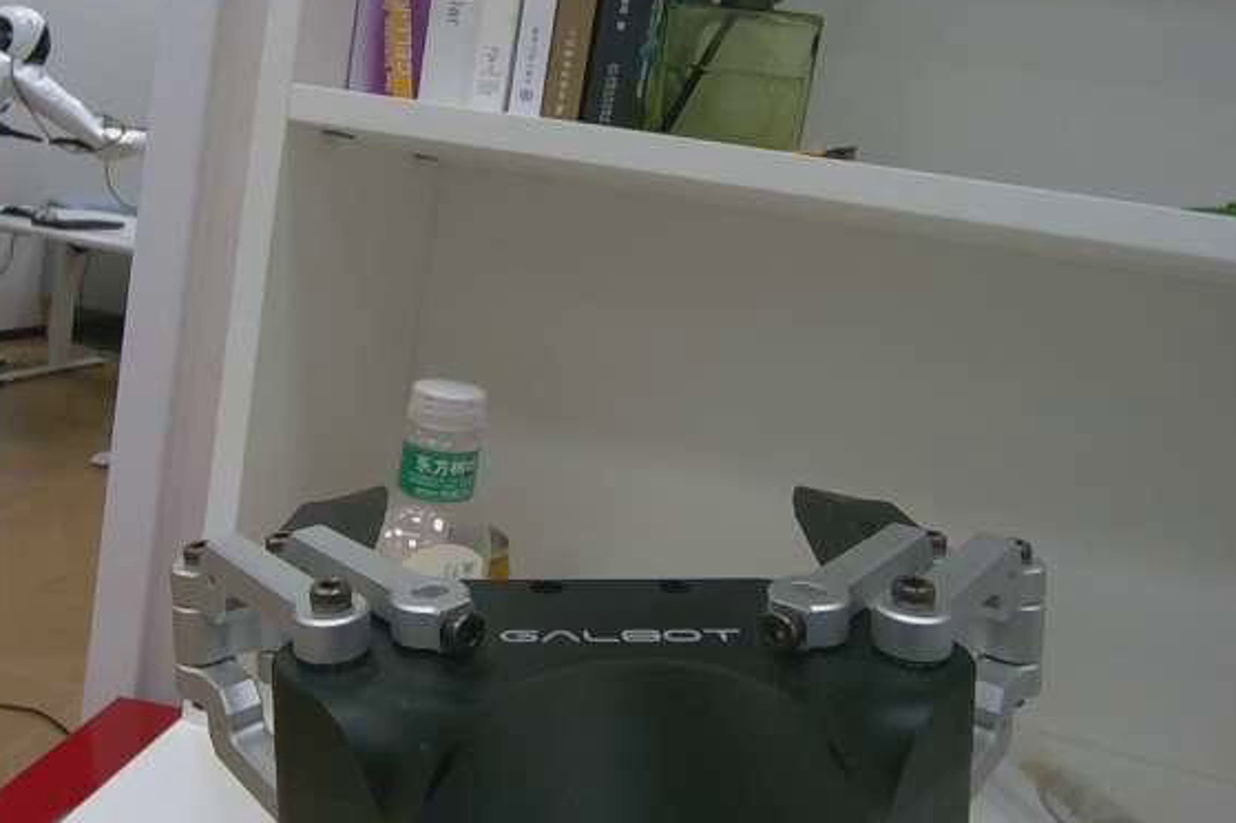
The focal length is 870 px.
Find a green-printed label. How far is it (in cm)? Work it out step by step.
Location: (434, 474)
Edge pixels: (400, 470), (473, 479)
Apparent size = √((473 − 400)² + (479 − 470)²) = 74 px
Actual size ≈ 3.8 cm
Distance = focal length × actual size / apparent size = 870 × 3.8 / 74 = 44.7 cm
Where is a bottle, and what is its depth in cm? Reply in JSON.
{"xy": [752, 87], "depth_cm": 49.4}
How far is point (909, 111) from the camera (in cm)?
59.5
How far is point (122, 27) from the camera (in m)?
4.460
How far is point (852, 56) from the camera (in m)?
0.600
